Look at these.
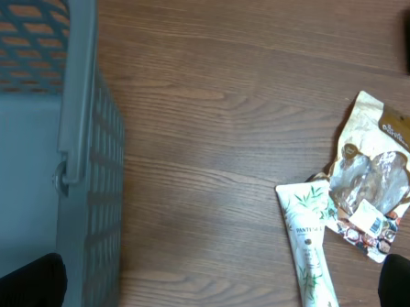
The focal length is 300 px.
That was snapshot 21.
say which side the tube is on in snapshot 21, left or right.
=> right
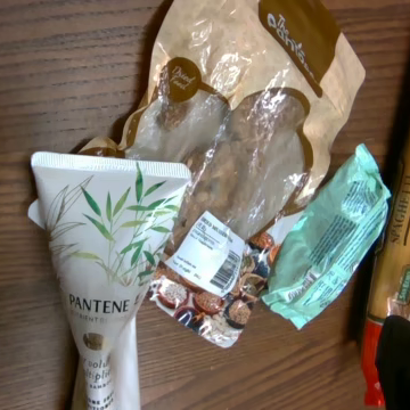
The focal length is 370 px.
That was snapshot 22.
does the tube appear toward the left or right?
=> left
